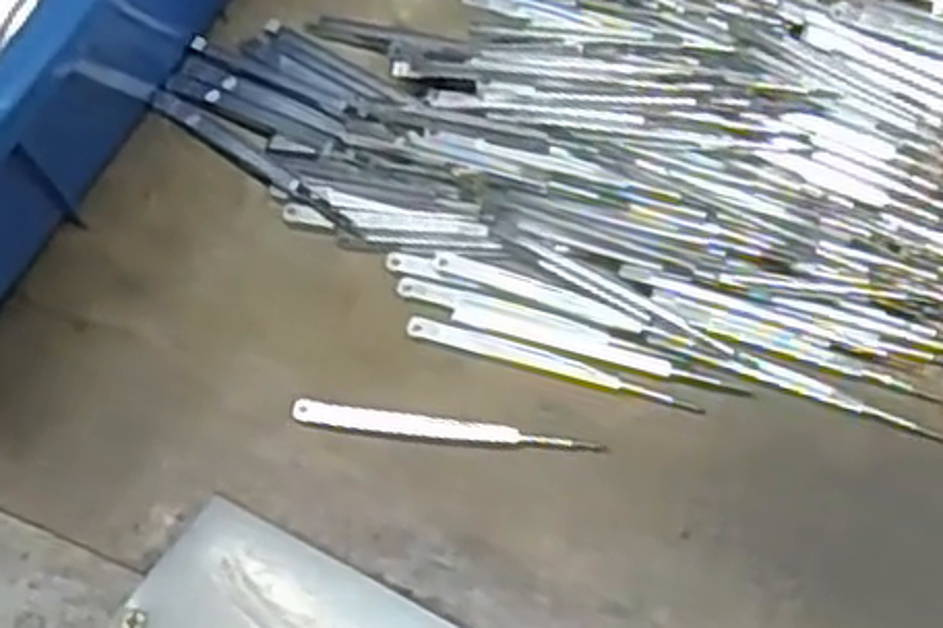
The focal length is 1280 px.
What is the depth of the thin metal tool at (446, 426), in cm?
38.4
